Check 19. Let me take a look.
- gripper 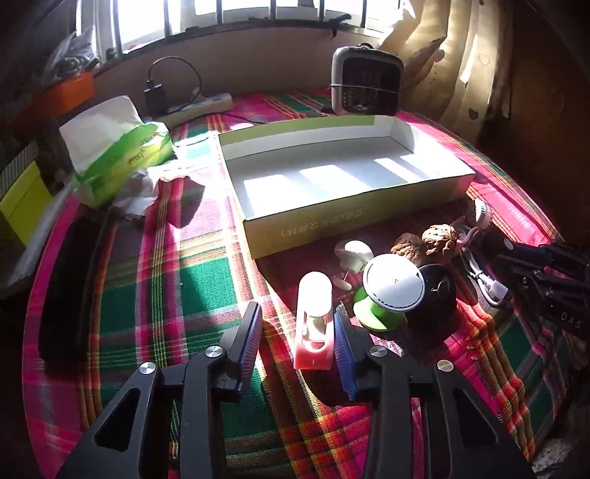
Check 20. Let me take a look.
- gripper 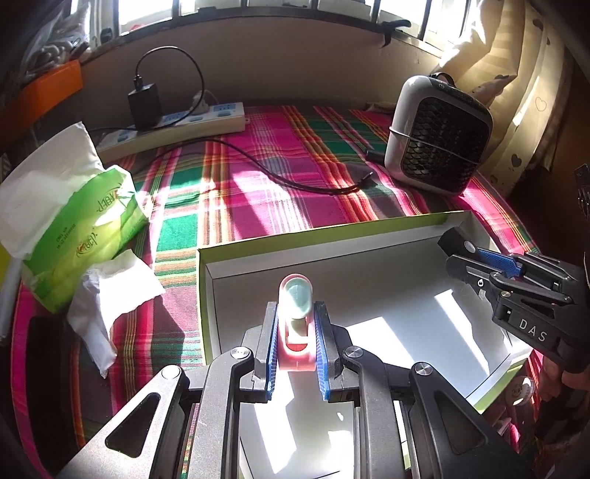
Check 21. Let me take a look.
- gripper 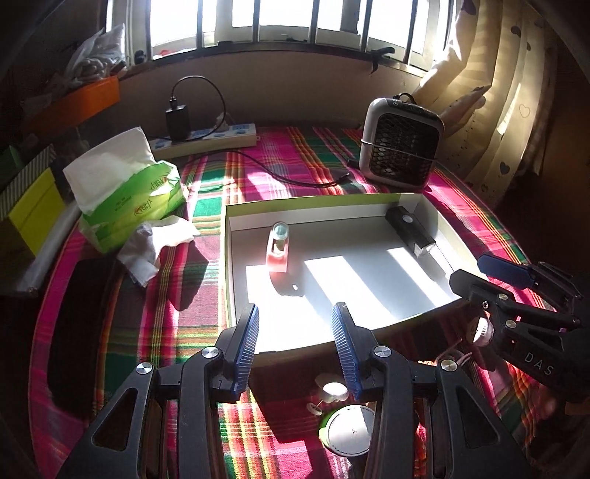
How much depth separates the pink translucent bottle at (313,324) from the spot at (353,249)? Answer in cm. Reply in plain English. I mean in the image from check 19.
The camera's distance to the spot at (353,249) is greater than its distance to the pink translucent bottle at (313,324) by 2.6 cm.
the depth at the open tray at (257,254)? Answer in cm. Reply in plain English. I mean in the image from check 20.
Measured from the camera, the open tray at (257,254) is 14.2 cm away.
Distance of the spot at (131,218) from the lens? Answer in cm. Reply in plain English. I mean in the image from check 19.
The camera is separated from the spot at (131,218) by 17.9 cm.
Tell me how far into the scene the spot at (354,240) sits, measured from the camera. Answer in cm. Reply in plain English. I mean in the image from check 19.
Along the camera's viewing axis, the spot at (354,240) is 16.2 cm out.
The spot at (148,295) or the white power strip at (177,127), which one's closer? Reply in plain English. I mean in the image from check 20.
Between the white power strip at (177,127) and the spot at (148,295), the one more in the foreground is the spot at (148,295).
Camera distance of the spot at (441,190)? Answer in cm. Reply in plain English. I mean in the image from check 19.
The distance from the camera to the spot at (441,190) is 17.3 cm.
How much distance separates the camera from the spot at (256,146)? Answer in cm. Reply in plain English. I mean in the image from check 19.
The distance between the lens and the spot at (256,146) is 23.3 cm.
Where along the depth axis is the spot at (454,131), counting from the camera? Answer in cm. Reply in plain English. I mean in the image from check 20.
Measured from the camera, the spot at (454,131) is 16.8 cm away.
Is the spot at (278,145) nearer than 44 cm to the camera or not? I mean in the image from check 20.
Yes.
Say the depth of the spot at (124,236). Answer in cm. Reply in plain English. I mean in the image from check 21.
In camera coordinates, the spot at (124,236) has a depth of 19.9 cm.
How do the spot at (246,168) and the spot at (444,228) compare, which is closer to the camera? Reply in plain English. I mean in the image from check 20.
Comparing the spot at (246,168) and the spot at (444,228), the smaller distance from the camera belongs to the spot at (444,228).
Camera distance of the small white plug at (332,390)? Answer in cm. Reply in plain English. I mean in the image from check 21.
The camera sees the small white plug at (332,390) at a depth of 12.1 cm.
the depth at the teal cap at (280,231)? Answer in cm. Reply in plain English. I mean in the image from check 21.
As far as I can tell, the teal cap at (280,231) is 21.0 cm from the camera.
